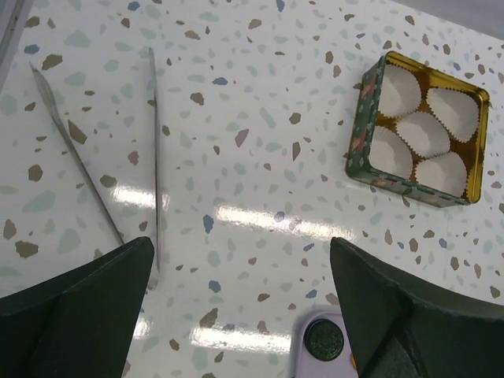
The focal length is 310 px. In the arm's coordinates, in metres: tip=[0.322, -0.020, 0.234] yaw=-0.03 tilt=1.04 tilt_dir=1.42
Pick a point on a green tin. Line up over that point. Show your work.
Green tin: at (362, 134)
Where the gripper would land: (209, 245)
Offset right in the picture ≈ 0.191 m
Offset up in the picture ≈ 0.143 m
Picture right, in the arm's axes = (cos(yaw), sin(yaw)) = (cos(-0.03), sin(-0.03)) = (1.000, -0.030)
Picture up, in the arm's axes = (-sin(yaw), cos(yaw)) = (0.030, 1.000)
Move = offset right * picture right + offset up * picture up = 0.191 * (1.000, -0.030) + 0.143 * (0.030, 1.000) = (0.195, 0.137) m
New position = tip + move = (0.322, -0.020) + (0.195, 0.137) = (0.517, 0.117) m
Length of the move = sqrt(0.195^2 + 0.137^2) = 0.238 m
Lined up before moving (within 0.02 m)? 0.238 >= 0.02, so no
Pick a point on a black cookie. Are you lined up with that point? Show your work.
Black cookie: at (324, 339)
Where the gripper would land: (209, 245)
Offset right in the picture ≈ 0.136 m
Offset up in the picture ≈ -0.109 m
Picture right, in the arm's axes = (cos(yaw), sin(yaw)) = (cos(-0.03), sin(-0.03)) = (1.000, -0.030)
Picture up, in the arm's axes = (-sin(yaw), cos(yaw)) = (0.030, 1.000)
Move = offset right * picture right + offset up * picture up = 0.136 * (1.000, -0.030) + (-0.109) * (0.030, 1.000) = (0.133, -0.113) m
New position = tip + move = (0.322, -0.020) + (0.133, -0.113) = (0.455, -0.133) m
Length of the move = sqrt(0.133^2 + (-0.113)^2) = 0.175 m
Lined up (within 0.02 m)? 0.175 >= 0.02, so no
